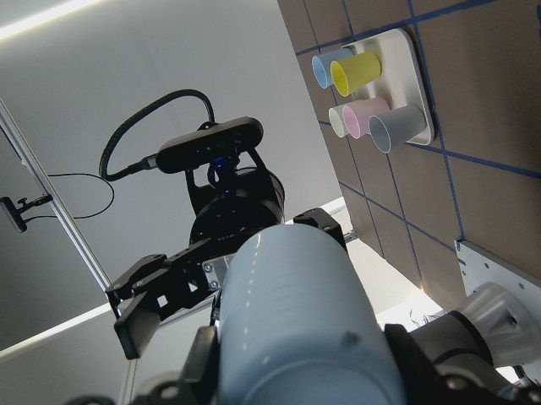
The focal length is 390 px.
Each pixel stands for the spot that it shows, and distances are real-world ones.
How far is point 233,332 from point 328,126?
1250mm

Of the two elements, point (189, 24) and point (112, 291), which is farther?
point (189, 24)

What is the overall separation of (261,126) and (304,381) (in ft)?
0.75

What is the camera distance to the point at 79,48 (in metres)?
1.89

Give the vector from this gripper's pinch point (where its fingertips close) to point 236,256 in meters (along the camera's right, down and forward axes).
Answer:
(-0.029, -0.034, 0.021)

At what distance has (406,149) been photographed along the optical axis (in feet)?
2.83

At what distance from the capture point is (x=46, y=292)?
7.361 ft

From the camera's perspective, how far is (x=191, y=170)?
1.037 feet

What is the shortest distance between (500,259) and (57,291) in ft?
7.58

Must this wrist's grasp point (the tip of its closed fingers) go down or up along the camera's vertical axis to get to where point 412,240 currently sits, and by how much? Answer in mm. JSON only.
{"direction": "down", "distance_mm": 51}

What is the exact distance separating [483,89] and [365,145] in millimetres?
517

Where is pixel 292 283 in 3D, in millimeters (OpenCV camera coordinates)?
(6, 28, 131)

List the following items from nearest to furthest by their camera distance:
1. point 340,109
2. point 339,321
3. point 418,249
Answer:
point 339,321
point 340,109
point 418,249

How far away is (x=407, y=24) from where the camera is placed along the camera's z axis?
0.66m

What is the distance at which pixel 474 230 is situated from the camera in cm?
74.1

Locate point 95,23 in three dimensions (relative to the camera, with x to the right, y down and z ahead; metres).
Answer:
(-0.865, -0.850, 1.867)

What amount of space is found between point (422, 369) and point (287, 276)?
5.1cm

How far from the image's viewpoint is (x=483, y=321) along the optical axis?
685 millimetres

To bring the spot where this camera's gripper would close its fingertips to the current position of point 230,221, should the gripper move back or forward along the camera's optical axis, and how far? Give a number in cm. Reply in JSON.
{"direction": "forward", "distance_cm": 13.1}

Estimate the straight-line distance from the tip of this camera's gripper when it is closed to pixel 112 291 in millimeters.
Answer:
136

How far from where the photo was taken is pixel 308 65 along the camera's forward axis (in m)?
1.24

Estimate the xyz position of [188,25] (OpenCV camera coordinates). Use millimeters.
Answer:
(-431, -861, 1925)

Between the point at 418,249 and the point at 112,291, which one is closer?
the point at 112,291

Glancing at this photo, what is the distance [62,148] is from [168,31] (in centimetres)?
82.0

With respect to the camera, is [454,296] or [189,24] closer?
[454,296]

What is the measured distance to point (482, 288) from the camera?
74.3cm

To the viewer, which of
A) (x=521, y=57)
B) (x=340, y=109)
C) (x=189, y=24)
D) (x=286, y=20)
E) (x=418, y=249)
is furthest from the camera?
(x=189, y=24)
